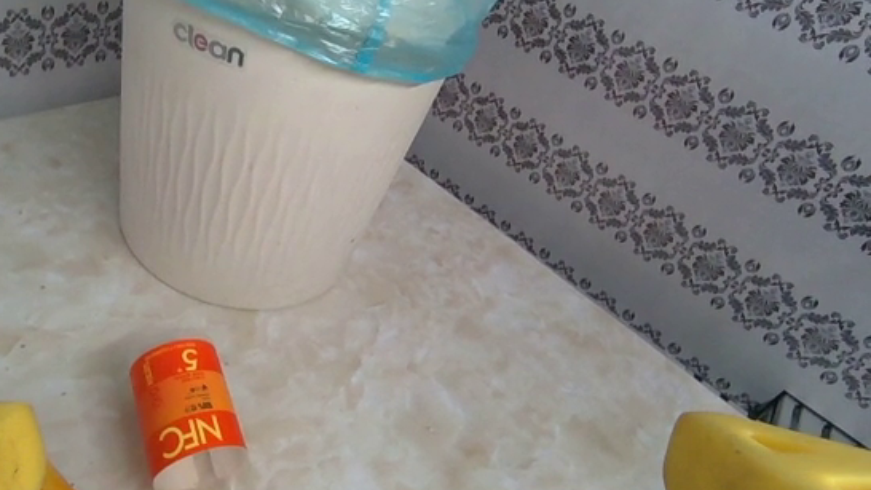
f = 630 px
**Question:** Which way should the wrist camera pan, left or right, to push the bin near (x=284, y=75) out of the image soonest?
**Answer:** right

**Question:** Quick one, camera's view: which side of the bottle near (x=195, y=447) is closer to the gripper, left or right?
**Answer:** right

